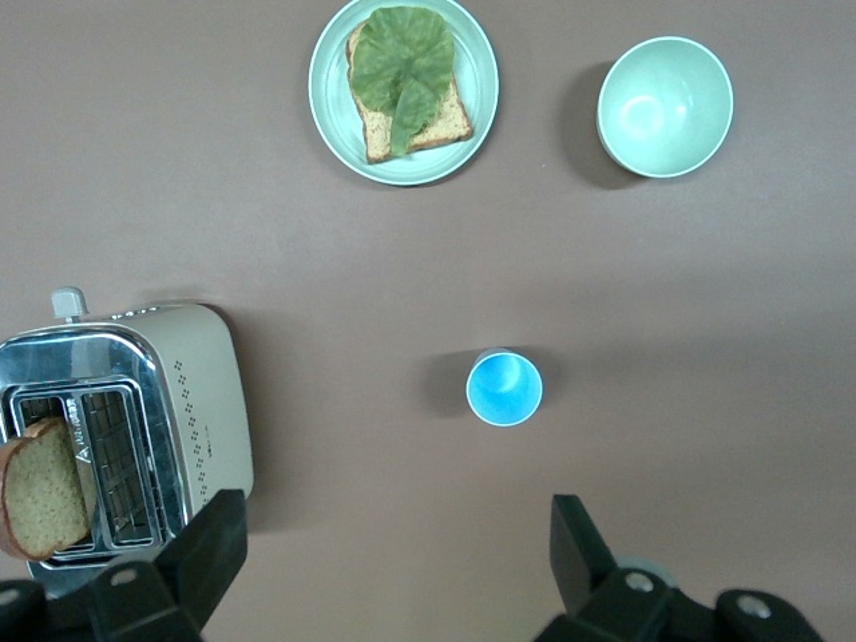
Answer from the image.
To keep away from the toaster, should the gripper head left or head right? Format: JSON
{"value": "right"}
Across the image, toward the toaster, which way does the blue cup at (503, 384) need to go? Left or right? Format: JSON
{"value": "left"}
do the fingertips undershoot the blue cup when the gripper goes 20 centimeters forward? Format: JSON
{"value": true}
